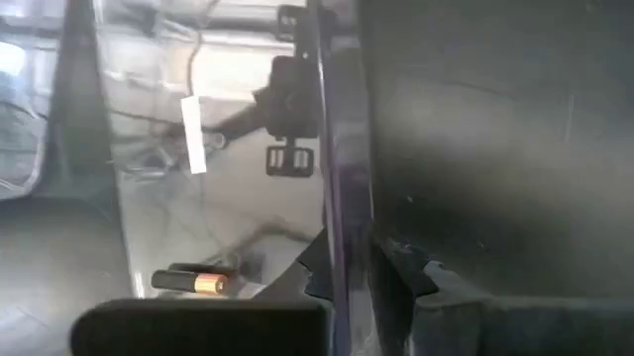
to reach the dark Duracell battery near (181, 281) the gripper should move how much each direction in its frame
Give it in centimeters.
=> 8.9 left, 6.2 down and 5.3 forward
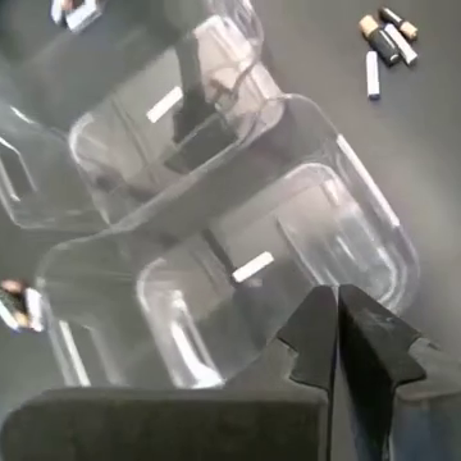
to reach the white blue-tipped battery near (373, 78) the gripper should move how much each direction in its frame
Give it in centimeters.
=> 6.2 right, 5.4 up and 30.4 forward
